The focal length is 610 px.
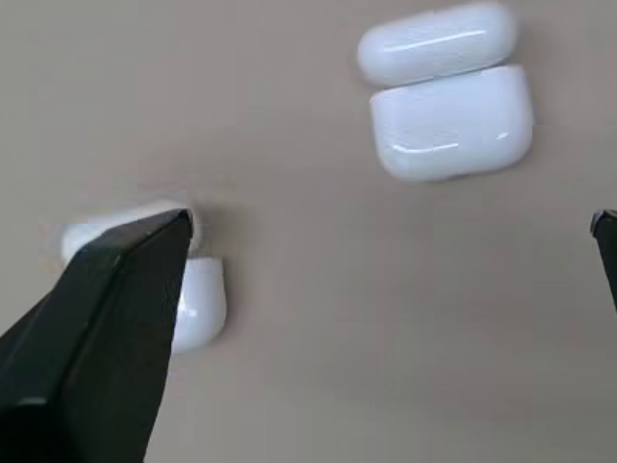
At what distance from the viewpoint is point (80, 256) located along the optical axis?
0.250 ft

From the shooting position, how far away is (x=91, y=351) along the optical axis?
2.55 inches

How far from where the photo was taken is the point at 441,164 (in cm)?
17.4

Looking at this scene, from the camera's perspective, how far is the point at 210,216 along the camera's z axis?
213 millimetres

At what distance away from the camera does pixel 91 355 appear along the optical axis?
0.065 m

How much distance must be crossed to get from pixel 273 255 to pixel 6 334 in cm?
13.6

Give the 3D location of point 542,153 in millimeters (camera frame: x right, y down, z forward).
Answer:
(71, -24, 180)

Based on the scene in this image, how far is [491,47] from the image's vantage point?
0.543 feet

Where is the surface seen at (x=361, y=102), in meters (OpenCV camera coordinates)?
(0.018, -0.043, 0.201)

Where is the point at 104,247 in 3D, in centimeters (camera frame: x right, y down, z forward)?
(-2.6, 0.2, 7.8)

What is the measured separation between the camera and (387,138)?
186 mm

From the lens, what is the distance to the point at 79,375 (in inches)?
2.46

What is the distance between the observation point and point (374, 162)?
0.196 m
